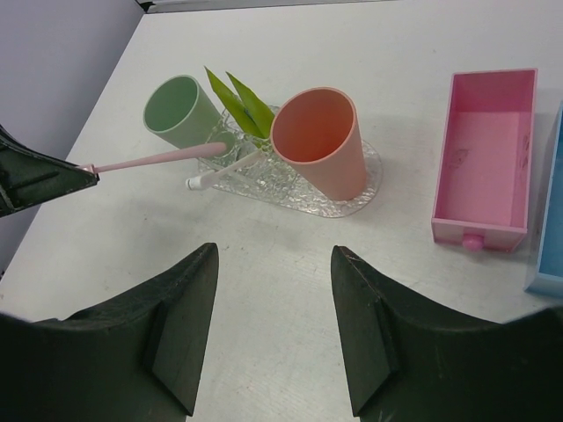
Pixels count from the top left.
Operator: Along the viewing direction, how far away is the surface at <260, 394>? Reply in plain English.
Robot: The picture puts the surface at <260, 394> at a depth of 39.7 cm.
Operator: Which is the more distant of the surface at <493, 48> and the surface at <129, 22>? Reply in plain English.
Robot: Comparing how far the surface at <493, 48> and the surface at <129, 22> are from the camera, the farther is the surface at <129, 22>.
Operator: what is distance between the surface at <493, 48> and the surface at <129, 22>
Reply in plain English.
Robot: A straight line from the surface at <493, 48> to the surface at <129, 22> would be 79.7 cm long.
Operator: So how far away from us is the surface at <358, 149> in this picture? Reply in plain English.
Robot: The z-distance from the camera to the surface at <358, 149> is 35.1 cm.
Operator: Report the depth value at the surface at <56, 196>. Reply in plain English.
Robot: The z-distance from the camera to the surface at <56, 196> is 35.9 cm.
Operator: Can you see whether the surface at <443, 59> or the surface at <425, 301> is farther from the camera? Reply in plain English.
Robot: Depth comparison of the surface at <443, 59> and the surface at <425, 301>: the farther is the surface at <443, 59>.
